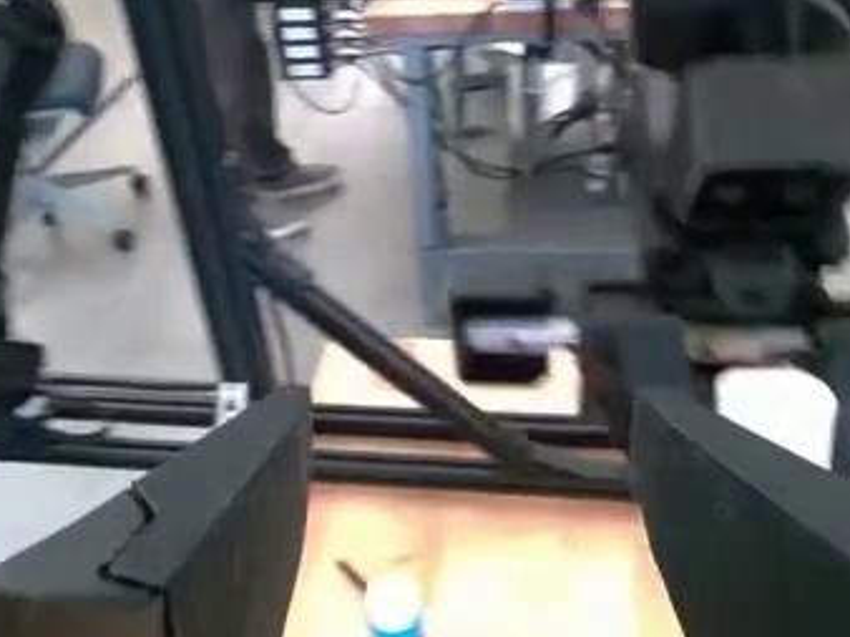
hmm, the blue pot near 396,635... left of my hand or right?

left

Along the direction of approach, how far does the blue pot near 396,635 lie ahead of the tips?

~28 centimeters

